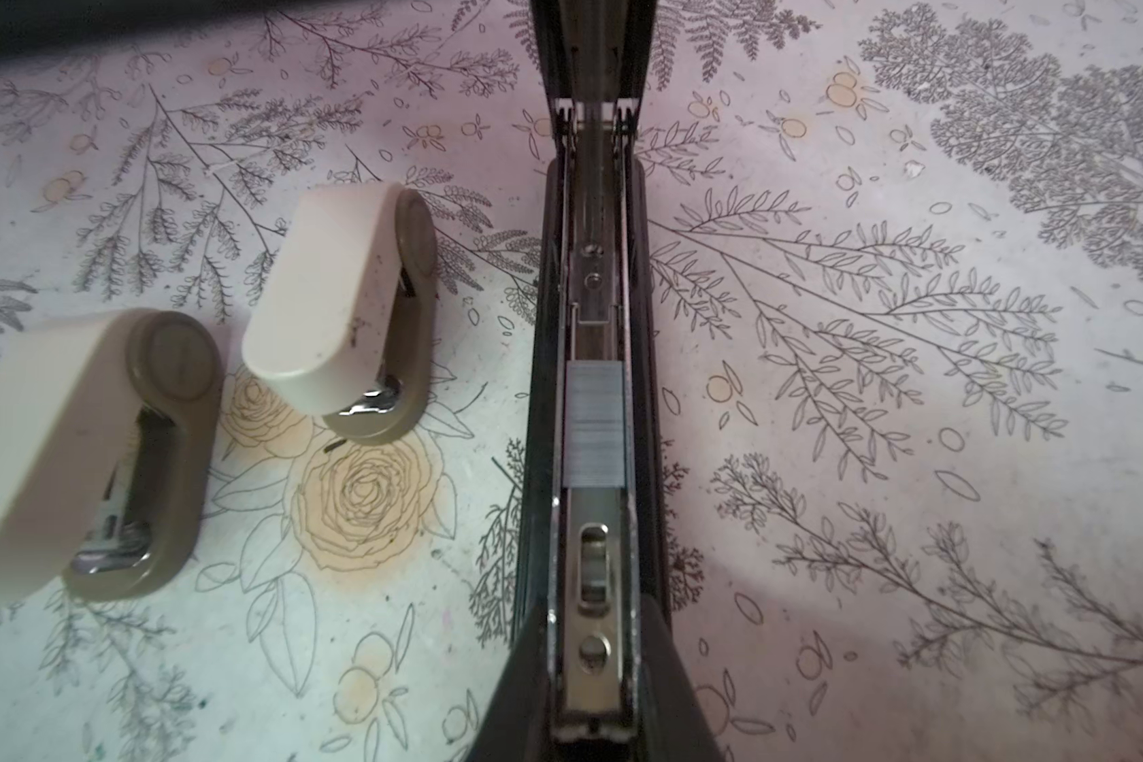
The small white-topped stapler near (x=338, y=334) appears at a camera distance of 96 millimeters.
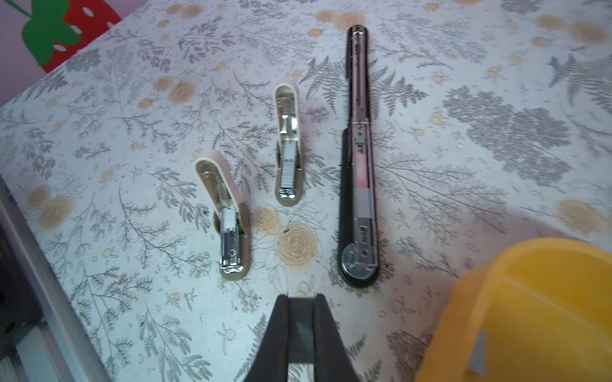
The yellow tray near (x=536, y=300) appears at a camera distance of 164 millimeters.
